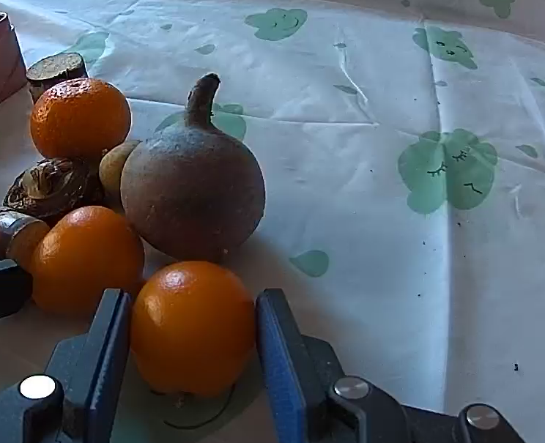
Operator: At what distance from the camera does the spot at (x=268, y=436) appear? I need it in cm. A rough figure will do. Number only.
Robot: 12
Operator: Let me know the depth of the spot at (x=17, y=134). I need it in cm. A rough figure will do. Number only.
Robot: 21
Operator: Given the spot at (x=121, y=326) and the spot at (x=477, y=231), return the one closer to the camera.
Robot: spot at (x=121, y=326)
Operator: So how far is the spot at (x=234, y=69) from the spot at (x=121, y=326)? I need it in cm. A rough figure will do. Number only.
Robot: 19
Operator: Which is at a greater distance from the camera, the spot at (x=234, y=69) or the spot at (x=446, y=231)?
Robot: spot at (x=234, y=69)
Operator: The spot at (x=422, y=78) — depth? I need it in cm. A rough figure will do. Number only.
Robot: 25
